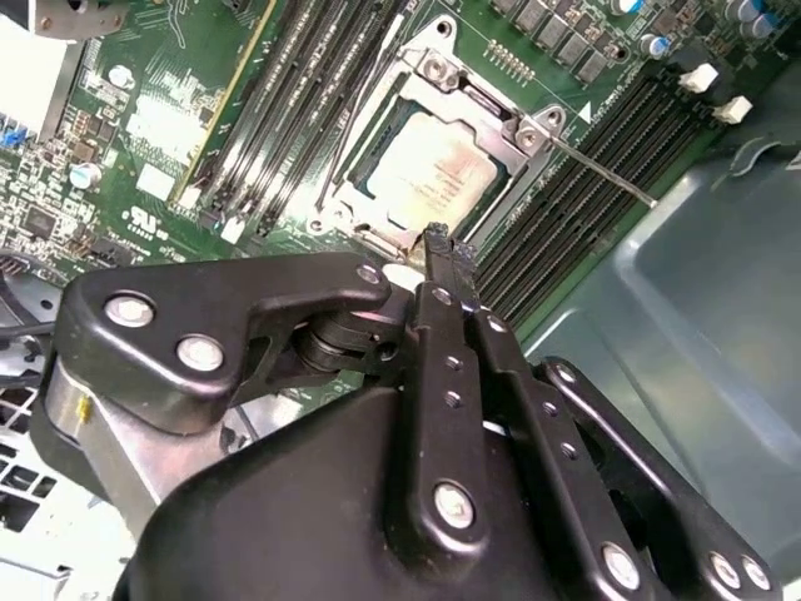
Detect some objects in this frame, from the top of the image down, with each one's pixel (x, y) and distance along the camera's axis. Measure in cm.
1. black memory slot: [294, 21], 17.8 cm
2. blue silver capacitor: [765, 24], 17.6 cm
3. black memory slot: [348, 33], 18.1 cm
4. blue silver capacitor: [653, 46], 18.0 cm
5. green motherboard: [210, 129], 16.8 cm
6. black memory slot: [313, 145], 20.1 cm
7. black memory slot: [570, 169], 21.0 cm
8. metal CPU socket: [432, 170], 20.1 cm
9. blue silver capacitor: [84, 175], 20.1 cm
10. black memory slot: [581, 184], 21.1 cm
11. black memory slot: [610, 203], 21.6 cm

